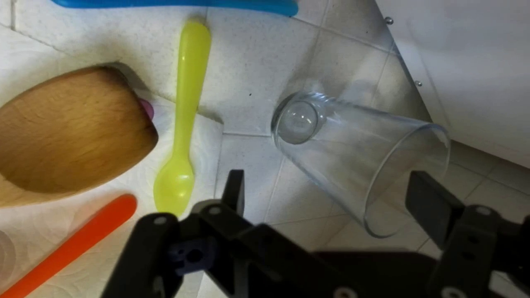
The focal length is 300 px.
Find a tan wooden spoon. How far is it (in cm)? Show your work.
Position in the image: (75, 132)
Edges: (45, 81), (86, 191)
Size in the image = sqrt((86 - 45)^2 + (191 - 81)^2) = 117 px
True size ≈ 6.9 cm
Distance from the camera = focal length * true size / size in the image = 300 * 6.9 / 117 = 17.7 cm
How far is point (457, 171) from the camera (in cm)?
42.1
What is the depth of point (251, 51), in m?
0.250
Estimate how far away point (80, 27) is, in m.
0.185
